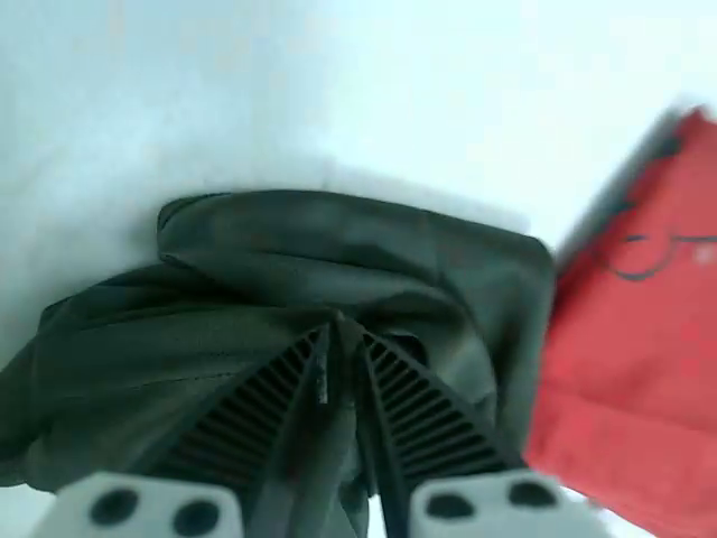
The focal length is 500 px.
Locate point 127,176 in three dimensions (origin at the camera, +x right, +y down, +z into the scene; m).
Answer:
(-0.084, -0.032, 0.176)

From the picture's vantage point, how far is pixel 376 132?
0.174 metres

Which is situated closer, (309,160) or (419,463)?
(419,463)

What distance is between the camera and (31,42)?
0.160 meters

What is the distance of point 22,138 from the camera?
170 millimetres

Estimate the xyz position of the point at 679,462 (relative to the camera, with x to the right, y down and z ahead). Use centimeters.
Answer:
(11.9, 7.4, 19.5)

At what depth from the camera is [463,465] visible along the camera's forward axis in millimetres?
85

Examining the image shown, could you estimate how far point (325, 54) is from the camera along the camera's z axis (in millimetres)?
165

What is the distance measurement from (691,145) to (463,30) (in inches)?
3.35

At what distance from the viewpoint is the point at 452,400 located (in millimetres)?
101

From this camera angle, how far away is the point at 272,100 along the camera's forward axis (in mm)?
169

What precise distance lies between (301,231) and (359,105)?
1.87 inches

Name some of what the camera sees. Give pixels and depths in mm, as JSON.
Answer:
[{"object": "red shirt", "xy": [638, 370], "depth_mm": 186}]

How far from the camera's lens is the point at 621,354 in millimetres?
185

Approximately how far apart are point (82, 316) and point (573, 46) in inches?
7.19

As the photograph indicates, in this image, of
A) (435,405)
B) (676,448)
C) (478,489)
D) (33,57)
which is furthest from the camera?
(676,448)

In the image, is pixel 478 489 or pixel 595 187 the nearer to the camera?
pixel 478 489

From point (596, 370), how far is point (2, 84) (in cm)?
22.6
